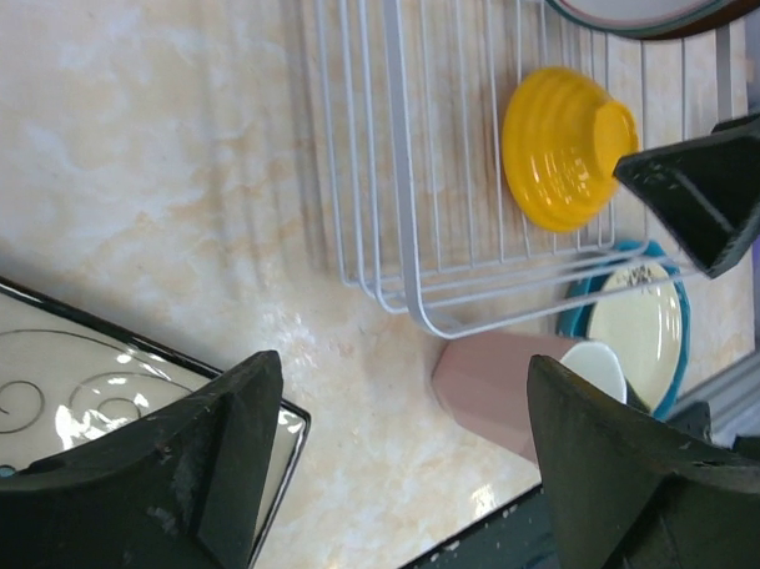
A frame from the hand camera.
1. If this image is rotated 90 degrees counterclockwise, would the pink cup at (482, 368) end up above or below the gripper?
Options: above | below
above
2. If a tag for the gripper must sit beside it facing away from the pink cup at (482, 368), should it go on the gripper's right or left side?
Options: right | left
left
